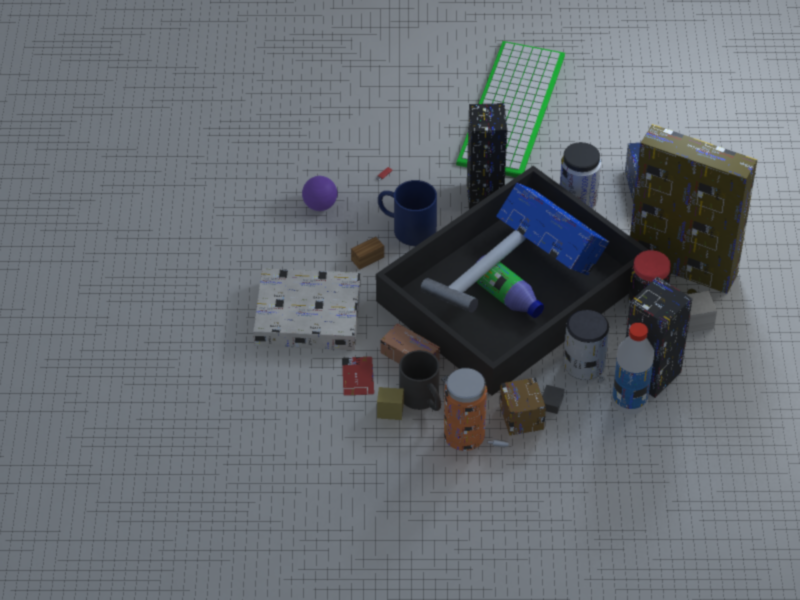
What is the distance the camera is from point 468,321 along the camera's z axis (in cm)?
387.3

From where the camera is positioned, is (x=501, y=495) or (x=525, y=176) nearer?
(x=501, y=495)

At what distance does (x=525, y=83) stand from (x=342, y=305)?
69.7cm

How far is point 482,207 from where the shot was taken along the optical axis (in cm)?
396.5

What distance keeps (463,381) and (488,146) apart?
53.7 centimetres

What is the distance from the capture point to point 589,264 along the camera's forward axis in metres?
3.884

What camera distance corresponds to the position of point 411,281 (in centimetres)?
393.7

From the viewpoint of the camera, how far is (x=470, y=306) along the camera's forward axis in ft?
12.405

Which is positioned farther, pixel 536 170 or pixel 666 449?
pixel 536 170

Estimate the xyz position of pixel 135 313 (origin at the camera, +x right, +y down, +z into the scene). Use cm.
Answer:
(-47.8, 2.4, 389.2)

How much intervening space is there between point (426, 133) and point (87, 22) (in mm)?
764

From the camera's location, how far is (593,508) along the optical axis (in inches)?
141.95

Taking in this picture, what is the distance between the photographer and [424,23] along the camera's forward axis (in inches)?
173.45

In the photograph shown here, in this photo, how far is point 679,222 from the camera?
3.845m

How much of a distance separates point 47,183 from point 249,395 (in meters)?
0.660

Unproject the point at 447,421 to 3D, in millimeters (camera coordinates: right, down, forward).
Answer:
(80, 206, 3644)

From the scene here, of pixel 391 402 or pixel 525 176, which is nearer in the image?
pixel 391 402
